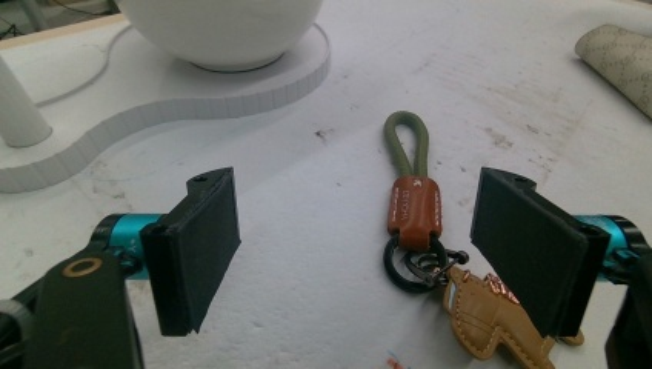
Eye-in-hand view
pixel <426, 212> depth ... 6.0 inches
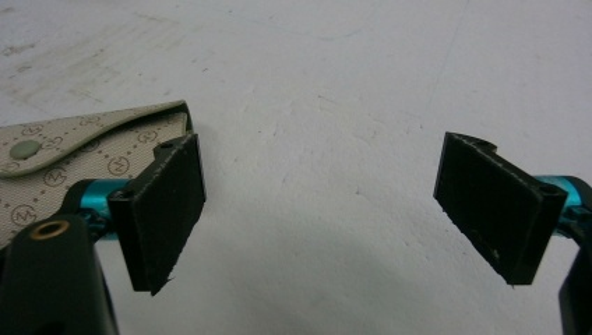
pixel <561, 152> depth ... 6.5 inches
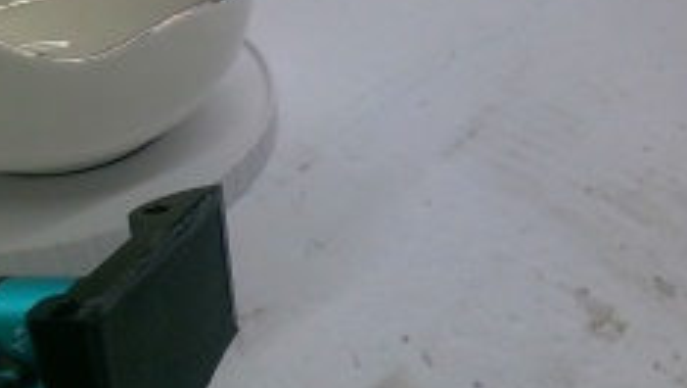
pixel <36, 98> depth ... 6.6 inches
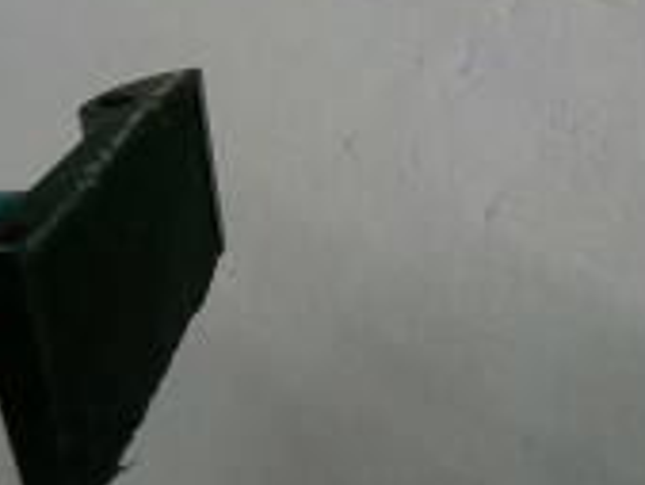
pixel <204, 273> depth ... 4.2 inches
